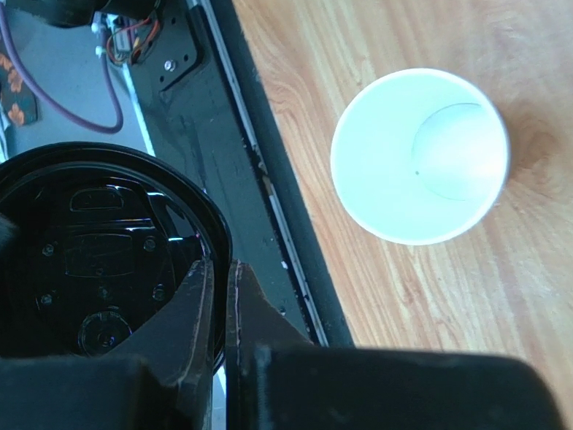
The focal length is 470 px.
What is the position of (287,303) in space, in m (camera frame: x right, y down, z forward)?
(-0.001, 0.079, 0.424)

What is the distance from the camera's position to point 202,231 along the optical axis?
0.138 metres

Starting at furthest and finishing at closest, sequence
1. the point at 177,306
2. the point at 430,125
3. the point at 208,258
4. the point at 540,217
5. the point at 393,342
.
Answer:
1. the point at 393,342
2. the point at 430,125
3. the point at 540,217
4. the point at 208,258
5. the point at 177,306

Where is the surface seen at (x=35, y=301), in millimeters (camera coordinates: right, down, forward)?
(-82, 28, 144)

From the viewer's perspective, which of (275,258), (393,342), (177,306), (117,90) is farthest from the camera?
(117,90)

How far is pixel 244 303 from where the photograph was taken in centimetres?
10.3

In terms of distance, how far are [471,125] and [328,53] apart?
0.390ft

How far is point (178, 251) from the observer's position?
148 millimetres

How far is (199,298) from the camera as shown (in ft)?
0.348

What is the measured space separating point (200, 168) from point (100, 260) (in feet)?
1.059

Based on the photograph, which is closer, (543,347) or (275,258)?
(543,347)

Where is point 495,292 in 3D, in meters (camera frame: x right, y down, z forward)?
(0.134, 0.050, 0.326)

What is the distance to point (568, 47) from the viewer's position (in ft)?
0.937

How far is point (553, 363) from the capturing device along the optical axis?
0.312 metres

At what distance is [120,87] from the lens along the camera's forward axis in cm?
51.6

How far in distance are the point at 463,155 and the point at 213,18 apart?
258 millimetres

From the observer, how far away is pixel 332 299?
0.403 meters

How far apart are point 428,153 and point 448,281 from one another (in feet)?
0.292

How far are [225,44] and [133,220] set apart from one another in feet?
1.082

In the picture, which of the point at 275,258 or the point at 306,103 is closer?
the point at 306,103

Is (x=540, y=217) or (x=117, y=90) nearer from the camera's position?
(x=540, y=217)

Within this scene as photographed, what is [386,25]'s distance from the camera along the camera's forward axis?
1.119 feet

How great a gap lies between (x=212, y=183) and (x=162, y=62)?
0.137 m
